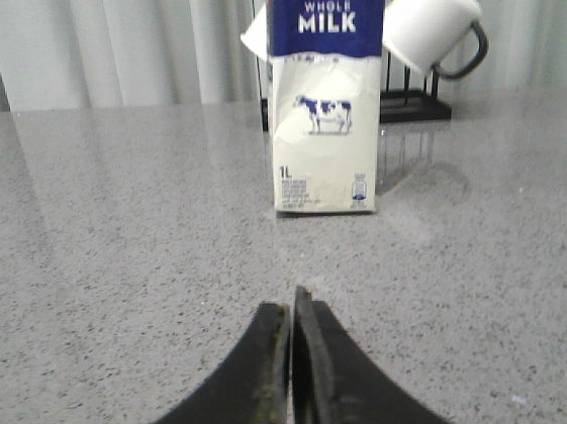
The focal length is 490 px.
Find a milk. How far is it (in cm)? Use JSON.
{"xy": [324, 42], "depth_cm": 31.1}
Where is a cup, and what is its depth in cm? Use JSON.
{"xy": [421, 30], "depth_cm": 52.1}
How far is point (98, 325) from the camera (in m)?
0.256
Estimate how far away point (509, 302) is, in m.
0.254
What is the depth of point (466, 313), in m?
0.248
